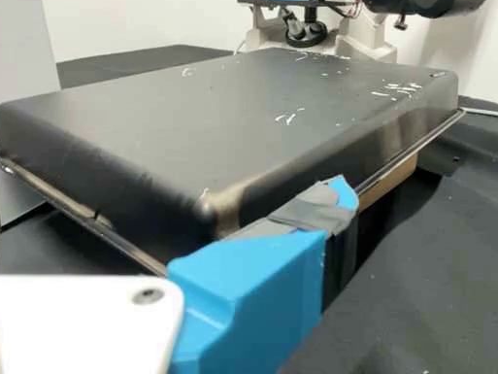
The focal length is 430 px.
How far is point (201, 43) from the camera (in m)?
1.237
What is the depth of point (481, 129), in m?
0.580
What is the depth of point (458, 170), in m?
0.480
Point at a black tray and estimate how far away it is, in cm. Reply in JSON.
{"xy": [213, 120], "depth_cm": 31.4}
